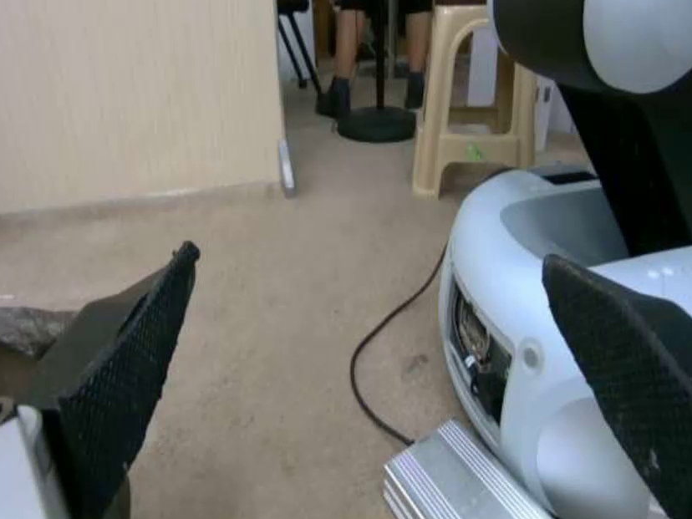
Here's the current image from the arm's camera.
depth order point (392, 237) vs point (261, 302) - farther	point (392, 237)
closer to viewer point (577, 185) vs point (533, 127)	point (577, 185)
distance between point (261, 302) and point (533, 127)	89.9 cm
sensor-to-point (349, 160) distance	159.3 cm
